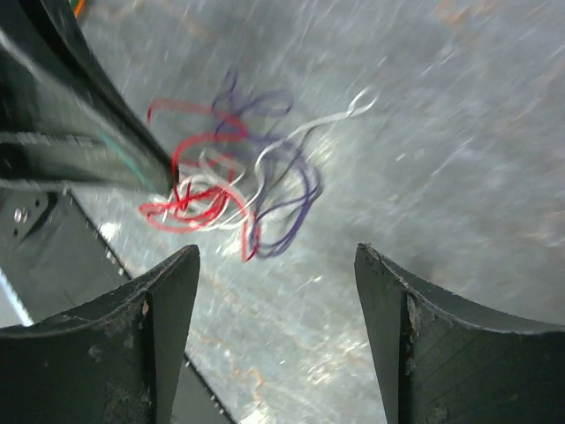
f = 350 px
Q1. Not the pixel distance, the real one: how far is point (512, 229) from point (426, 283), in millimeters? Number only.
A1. 132

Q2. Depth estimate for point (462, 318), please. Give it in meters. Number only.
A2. 0.073

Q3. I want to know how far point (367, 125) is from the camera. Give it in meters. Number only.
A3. 0.223

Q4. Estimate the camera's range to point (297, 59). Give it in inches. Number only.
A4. 9.4

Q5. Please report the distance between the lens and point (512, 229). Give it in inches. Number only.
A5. 7.7

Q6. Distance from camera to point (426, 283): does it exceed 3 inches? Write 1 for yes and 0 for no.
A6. 1

